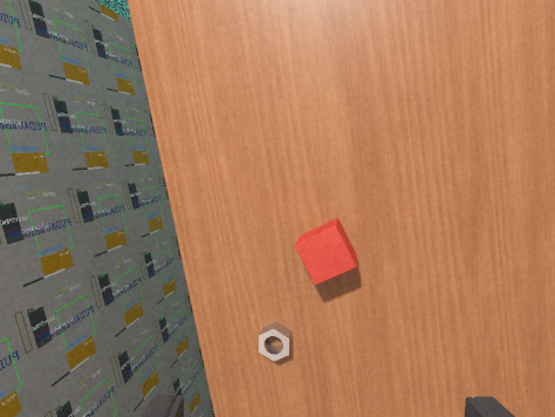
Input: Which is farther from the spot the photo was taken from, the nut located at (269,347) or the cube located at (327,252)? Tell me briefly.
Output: Looks like the nut.
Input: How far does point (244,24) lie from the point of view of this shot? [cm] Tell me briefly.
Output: About 36.9cm.
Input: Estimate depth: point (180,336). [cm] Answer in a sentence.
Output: The camera is 108.4cm from point (180,336).
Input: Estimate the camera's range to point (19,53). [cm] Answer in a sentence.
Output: Its depth is about 69.0cm.
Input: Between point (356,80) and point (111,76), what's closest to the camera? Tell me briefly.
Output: Going with point (356,80).
